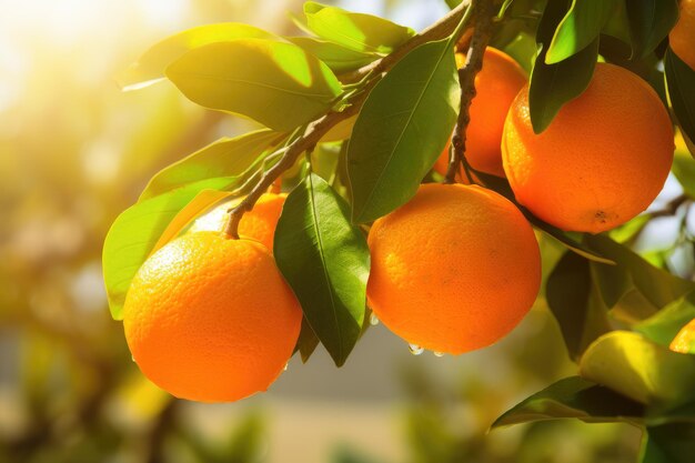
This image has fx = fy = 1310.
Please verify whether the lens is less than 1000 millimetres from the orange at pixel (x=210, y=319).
yes

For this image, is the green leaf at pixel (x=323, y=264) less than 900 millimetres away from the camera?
yes

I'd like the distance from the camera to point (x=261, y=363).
569 millimetres

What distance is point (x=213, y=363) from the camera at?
562 millimetres

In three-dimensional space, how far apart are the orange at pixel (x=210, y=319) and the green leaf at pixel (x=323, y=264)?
54 millimetres

